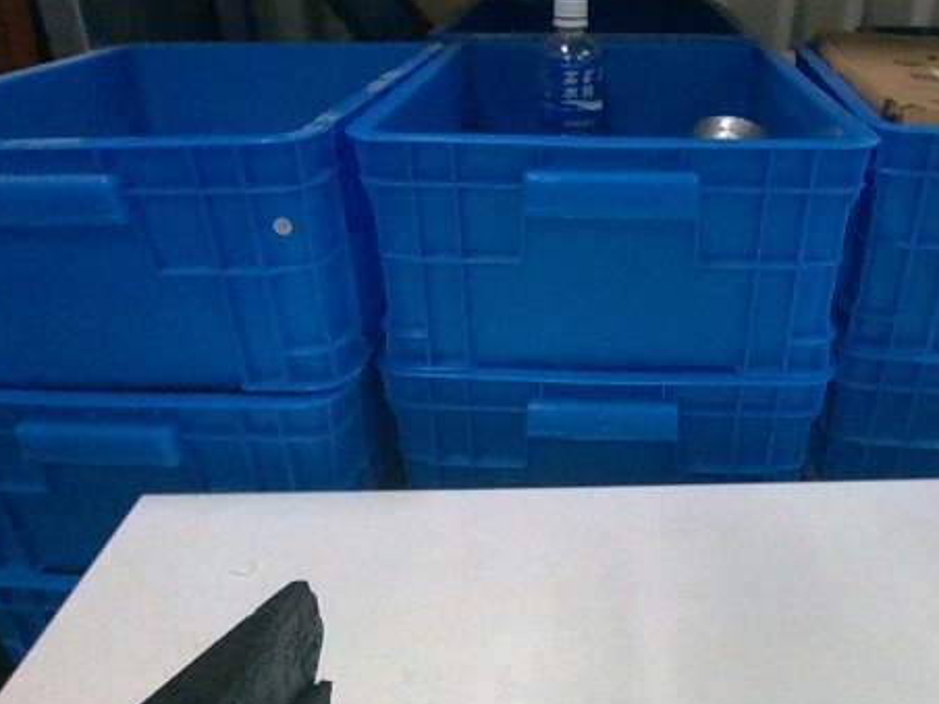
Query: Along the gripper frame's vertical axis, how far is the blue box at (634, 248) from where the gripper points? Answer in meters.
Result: It's 0.111 m down in the gripper's frame.
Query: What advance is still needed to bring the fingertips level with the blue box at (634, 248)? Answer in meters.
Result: About 0.418 m, forward only.
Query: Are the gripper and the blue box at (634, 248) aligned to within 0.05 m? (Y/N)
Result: N
